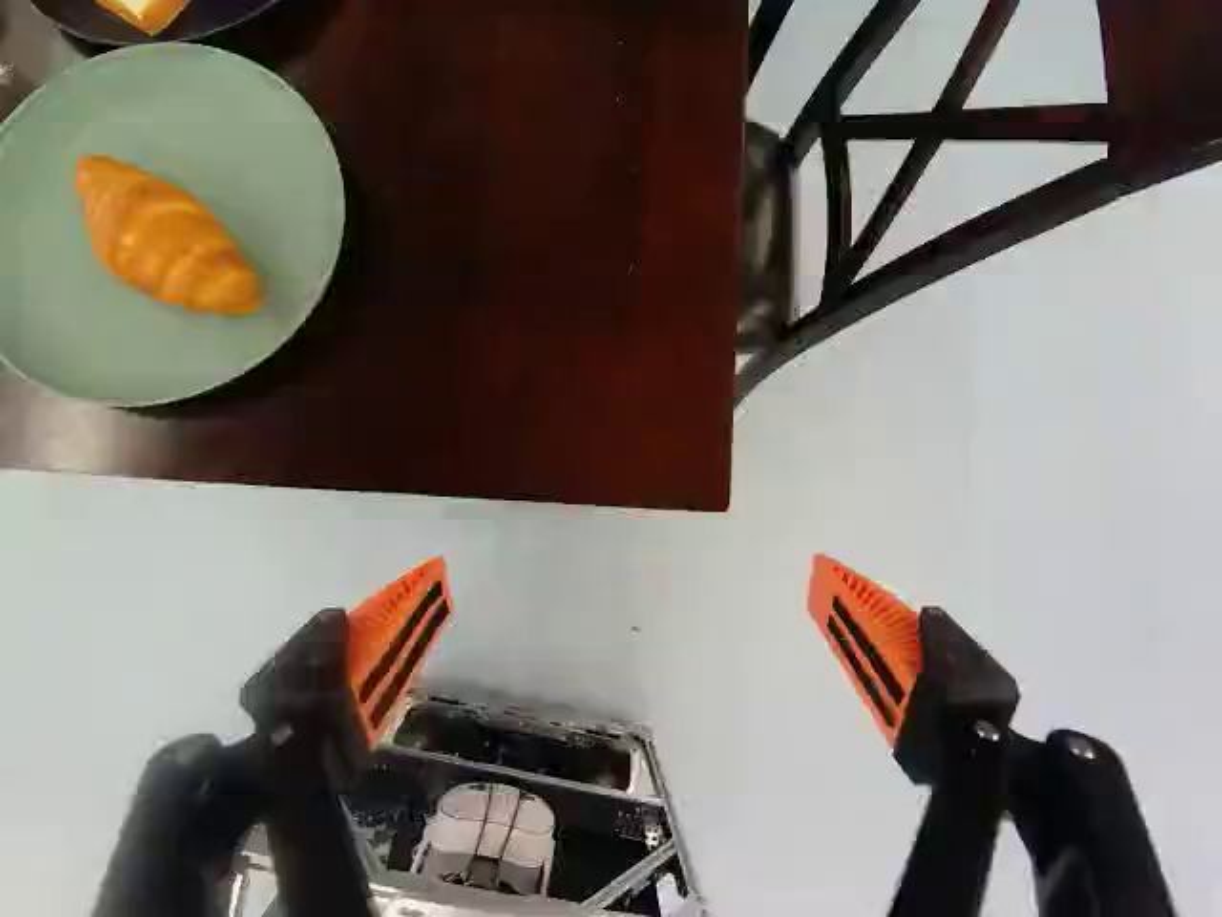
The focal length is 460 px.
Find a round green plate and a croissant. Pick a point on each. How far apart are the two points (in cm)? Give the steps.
Round green plate: at (287, 203), depth ~ 30.2 cm
Croissant: at (170, 239), depth ~ 26.4 cm
Offset across the image ~ 6.1 cm
Depth offset = 30.2 - 26.4 = 3.8 cm
Straight-line distance = sqrt(offset across the image**2 + depth offset**2) = sqrt(6.1**2 + 3.8**2) = 7.2 cm
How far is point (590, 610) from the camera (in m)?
1.001
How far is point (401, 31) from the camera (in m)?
0.332
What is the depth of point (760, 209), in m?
0.693
